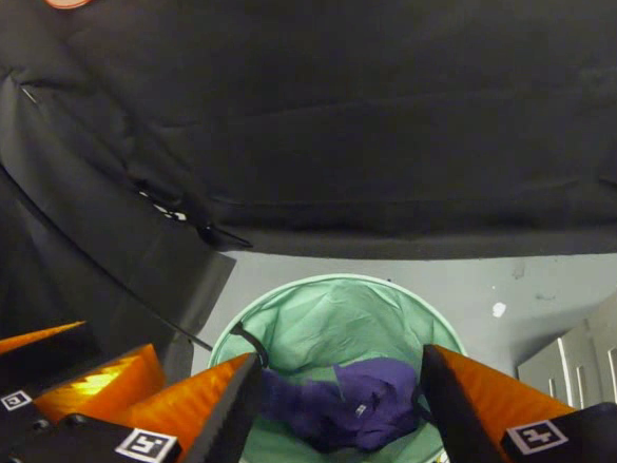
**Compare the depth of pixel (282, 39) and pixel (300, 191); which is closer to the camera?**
pixel (282, 39)

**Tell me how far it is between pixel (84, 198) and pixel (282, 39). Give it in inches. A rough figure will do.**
32

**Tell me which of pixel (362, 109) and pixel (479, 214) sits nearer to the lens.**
pixel (362, 109)

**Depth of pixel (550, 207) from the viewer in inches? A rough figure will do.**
28

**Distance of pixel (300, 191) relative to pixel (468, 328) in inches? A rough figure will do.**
23

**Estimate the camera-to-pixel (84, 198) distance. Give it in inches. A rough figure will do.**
36

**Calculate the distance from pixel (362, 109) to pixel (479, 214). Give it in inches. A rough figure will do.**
18

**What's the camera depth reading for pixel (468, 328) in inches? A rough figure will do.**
31

